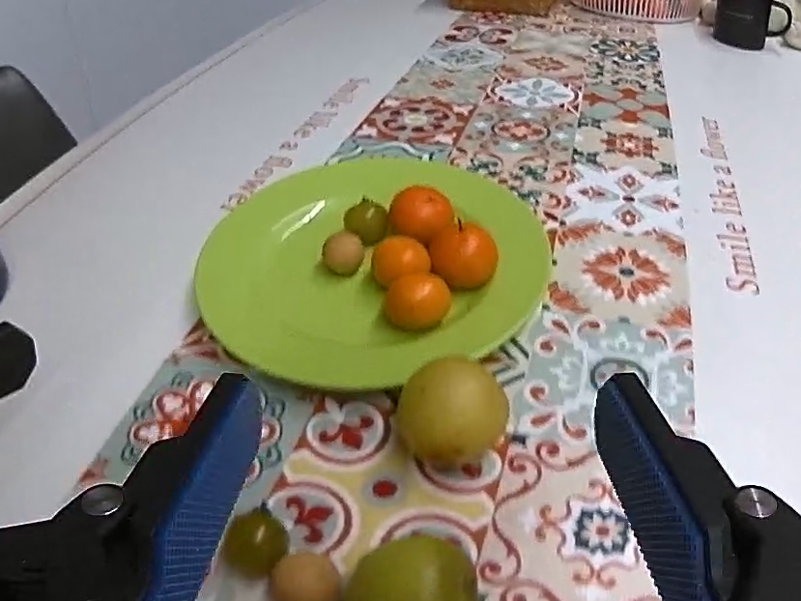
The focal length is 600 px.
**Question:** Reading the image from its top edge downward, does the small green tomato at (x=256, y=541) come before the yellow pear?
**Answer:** no

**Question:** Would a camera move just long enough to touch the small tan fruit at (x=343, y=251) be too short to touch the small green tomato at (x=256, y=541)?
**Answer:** no

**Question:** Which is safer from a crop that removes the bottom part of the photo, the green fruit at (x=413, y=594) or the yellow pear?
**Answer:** the yellow pear

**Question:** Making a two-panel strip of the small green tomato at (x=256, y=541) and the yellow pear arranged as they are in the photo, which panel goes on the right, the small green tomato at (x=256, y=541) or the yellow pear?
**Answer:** the yellow pear

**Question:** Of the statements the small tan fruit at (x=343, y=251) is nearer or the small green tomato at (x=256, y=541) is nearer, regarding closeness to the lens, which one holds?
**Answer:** the small green tomato is nearer

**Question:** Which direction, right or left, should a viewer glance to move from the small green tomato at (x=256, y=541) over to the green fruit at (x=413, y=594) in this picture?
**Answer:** right

